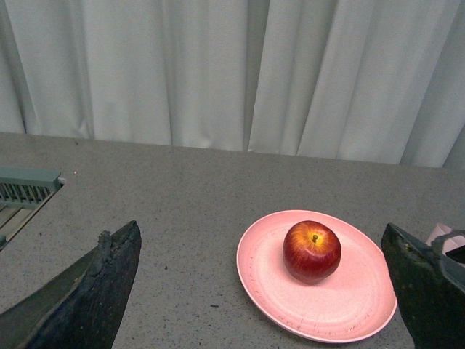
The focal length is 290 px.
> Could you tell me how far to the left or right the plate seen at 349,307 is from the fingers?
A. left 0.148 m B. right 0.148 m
B
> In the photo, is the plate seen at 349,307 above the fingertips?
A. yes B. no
B
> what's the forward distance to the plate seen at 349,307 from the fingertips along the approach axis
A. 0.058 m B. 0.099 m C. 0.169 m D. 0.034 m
C
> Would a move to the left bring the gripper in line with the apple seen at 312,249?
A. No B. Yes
A
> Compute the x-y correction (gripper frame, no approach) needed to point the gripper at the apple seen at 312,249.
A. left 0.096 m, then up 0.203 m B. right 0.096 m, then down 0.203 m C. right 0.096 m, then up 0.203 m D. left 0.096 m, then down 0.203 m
B
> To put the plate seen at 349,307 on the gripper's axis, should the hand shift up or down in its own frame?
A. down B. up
A
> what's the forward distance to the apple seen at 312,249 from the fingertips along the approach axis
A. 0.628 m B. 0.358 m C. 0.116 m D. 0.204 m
D
